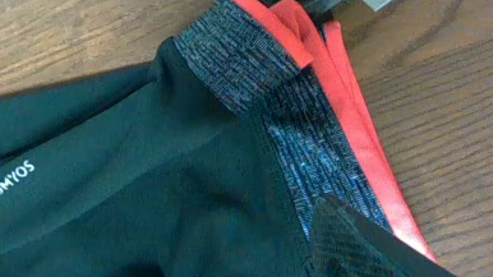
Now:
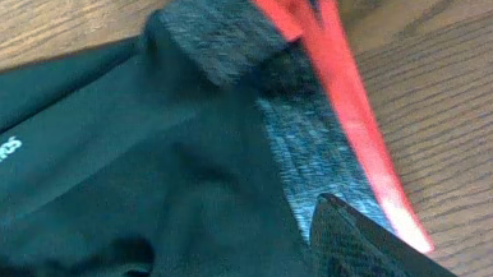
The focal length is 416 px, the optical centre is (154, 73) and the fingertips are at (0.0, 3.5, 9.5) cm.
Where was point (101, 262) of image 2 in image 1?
out of view
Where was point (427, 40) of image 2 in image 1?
[412, 70]
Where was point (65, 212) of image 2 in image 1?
[76, 236]
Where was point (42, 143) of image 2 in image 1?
[56, 167]
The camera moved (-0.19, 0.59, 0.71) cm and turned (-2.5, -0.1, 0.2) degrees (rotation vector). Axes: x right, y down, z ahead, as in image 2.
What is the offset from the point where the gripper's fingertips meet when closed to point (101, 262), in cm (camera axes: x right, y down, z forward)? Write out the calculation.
In image 1: out of view, so can't triangulate
Depth by eye ≈ 23.6 cm
Right of the camera = (x - centre x) · depth / focal length = (101 - 154) · 23.6 / 416 = -3.0 cm
Down from the camera = (y - centre y) · depth / focal length = (262 - 73) · 23.6 / 416 = 10.7 cm
From the fingertips = (right, down, depth) - fingertips = (-3.0, 10.7, 23.6) - (0.0, 3.5, 9.5) = (-3.0, 7.2, 14.1) cm
Is that point where the fingertips would close? no
